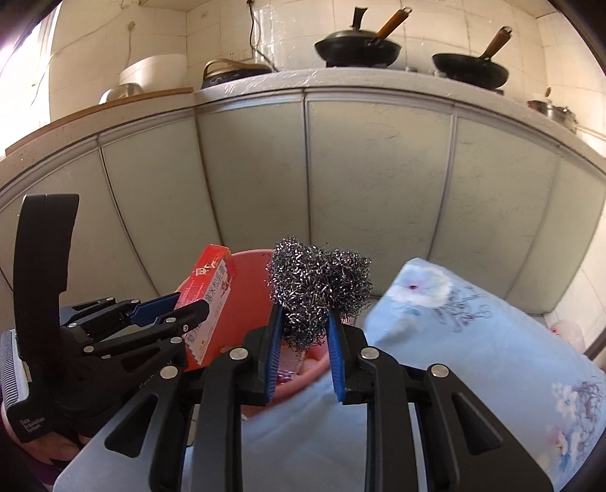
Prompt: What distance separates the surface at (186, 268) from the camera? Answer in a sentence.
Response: In camera coordinates, the surface at (186, 268) has a depth of 29.3 in.

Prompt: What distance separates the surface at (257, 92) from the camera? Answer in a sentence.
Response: In camera coordinates, the surface at (257, 92) has a depth of 21.5 in.

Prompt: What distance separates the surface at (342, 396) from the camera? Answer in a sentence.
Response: In camera coordinates, the surface at (342, 396) has a depth of 2.5 in.

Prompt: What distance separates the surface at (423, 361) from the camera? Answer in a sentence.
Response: In camera coordinates, the surface at (423, 361) has a depth of 7.7 in.

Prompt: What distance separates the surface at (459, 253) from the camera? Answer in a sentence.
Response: In camera coordinates, the surface at (459, 253) has a depth of 24.7 in.

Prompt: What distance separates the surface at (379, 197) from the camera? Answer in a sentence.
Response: In camera coordinates, the surface at (379, 197) has a depth of 24.7 in.

